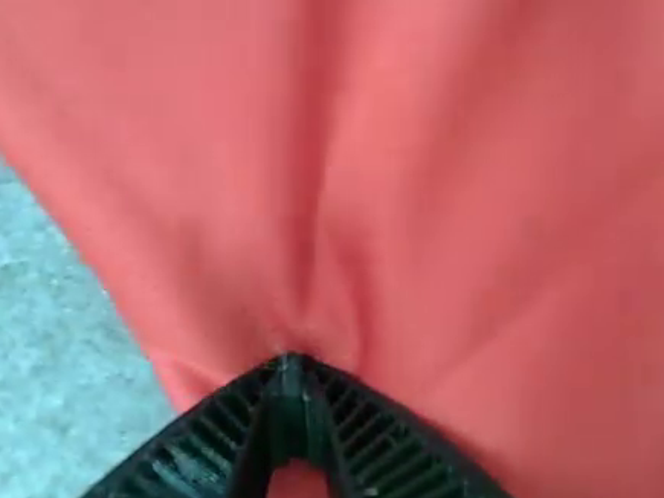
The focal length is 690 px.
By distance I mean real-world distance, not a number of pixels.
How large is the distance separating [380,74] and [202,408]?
64 mm

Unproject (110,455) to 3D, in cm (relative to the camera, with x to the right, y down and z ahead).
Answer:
(-4.0, 3.8, 12.6)

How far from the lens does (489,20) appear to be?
0.398ft

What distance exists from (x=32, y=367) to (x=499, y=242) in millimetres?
87

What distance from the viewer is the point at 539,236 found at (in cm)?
12.5

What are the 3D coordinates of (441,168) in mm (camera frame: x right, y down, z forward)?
(19, -14, 123)

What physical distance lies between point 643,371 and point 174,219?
0.087 metres

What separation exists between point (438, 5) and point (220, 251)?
0.057 meters

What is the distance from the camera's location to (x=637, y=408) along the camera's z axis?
12.4 cm

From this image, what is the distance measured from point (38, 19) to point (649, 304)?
0.385ft

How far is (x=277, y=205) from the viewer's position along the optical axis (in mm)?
123

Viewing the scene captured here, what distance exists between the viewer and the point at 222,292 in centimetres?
12.3

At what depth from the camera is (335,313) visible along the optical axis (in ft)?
0.411

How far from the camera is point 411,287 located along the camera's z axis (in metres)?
0.125

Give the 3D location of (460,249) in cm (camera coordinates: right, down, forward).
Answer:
(2.3, 0.0, 12.4)

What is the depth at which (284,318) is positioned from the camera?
0.410ft

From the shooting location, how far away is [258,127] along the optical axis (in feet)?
0.399

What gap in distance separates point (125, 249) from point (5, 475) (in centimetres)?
4.7
